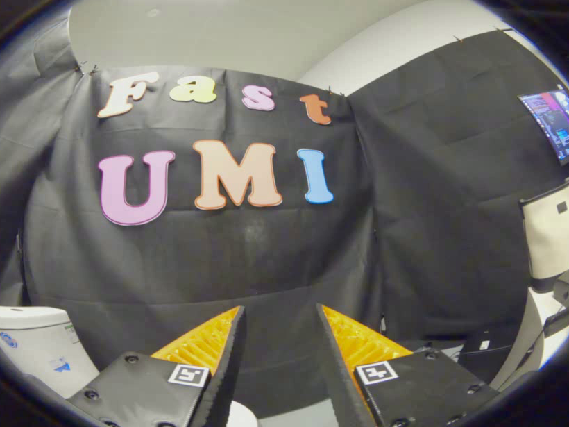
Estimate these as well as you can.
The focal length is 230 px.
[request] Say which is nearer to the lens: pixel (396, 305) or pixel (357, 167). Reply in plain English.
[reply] Depth-wise, of pixel (396, 305) and pixel (357, 167), the nearer is pixel (396, 305).
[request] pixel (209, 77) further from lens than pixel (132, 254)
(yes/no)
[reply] Yes.
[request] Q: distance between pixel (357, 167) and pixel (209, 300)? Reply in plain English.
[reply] The distance separating pixel (357, 167) and pixel (209, 300) is roughly 0.978m.
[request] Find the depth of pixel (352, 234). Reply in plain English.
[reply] The camera sees pixel (352, 234) at a depth of 0.986m.
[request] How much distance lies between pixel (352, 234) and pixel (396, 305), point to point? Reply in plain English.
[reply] The distance from pixel (352, 234) to pixel (396, 305) is 0.470m.
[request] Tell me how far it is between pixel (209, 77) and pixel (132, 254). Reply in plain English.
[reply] The segment joining pixel (209, 77) and pixel (132, 254) has a length of 0.974m.
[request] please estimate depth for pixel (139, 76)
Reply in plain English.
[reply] The camera sees pixel (139, 76) at a depth of 0.707m.
